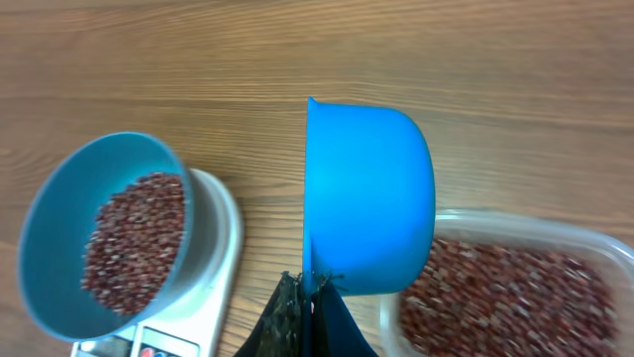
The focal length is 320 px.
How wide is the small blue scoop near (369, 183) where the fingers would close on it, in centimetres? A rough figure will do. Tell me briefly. 5 cm wide.
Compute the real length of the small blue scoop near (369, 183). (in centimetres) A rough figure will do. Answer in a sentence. My estimate is 7 cm.
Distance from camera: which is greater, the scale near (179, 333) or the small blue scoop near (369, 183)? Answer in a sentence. That would be the scale.
